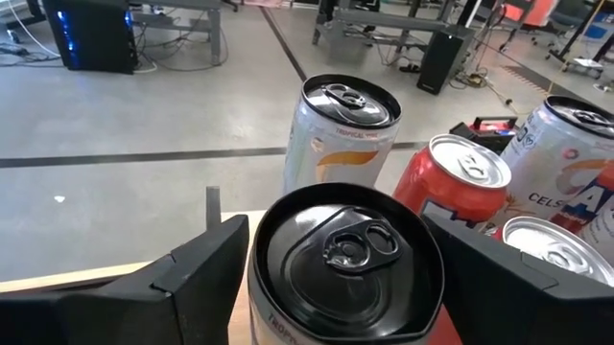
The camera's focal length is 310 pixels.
Prompt: When the wrist drifts right in the image from above the silver can at x=338, y=129, is it going toward or away from the red can at x=456, y=187?
[A] away from [B] toward
Response: [B]

Prompt: Sweeping the gripper from the image's right edge toward its left edge, which object does it meet first, the silver can at x=338, y=129 or the red can at x=456, y=187?
[A] the red can [B] the silver can
Response: [A]

